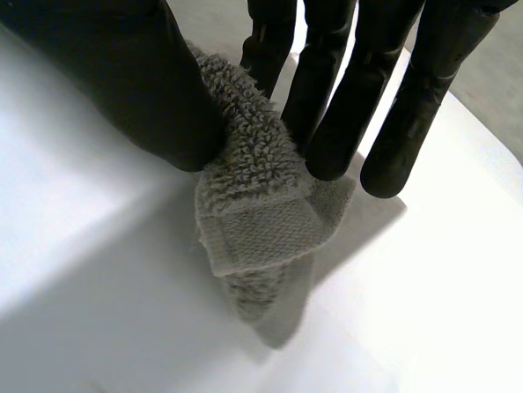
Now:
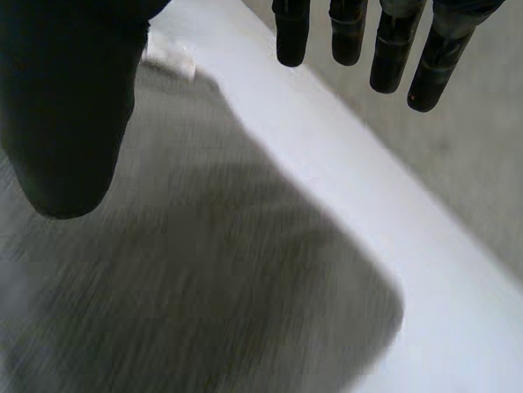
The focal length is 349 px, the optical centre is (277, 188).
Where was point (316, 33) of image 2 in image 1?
out of view
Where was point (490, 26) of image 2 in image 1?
out of view
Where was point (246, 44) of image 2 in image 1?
out of view
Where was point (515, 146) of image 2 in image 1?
out of view
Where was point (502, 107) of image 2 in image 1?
out of view
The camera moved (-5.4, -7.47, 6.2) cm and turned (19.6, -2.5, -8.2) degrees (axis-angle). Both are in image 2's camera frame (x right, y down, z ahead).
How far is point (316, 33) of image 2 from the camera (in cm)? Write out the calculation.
Match in image 1: out of view, so can't triangulate
Estimated depth ≈ 71.1 cm
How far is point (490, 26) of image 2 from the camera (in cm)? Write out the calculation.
Match in image 1: out of view, so can't triangulate
Estimated depth ≈ 53.6 cm
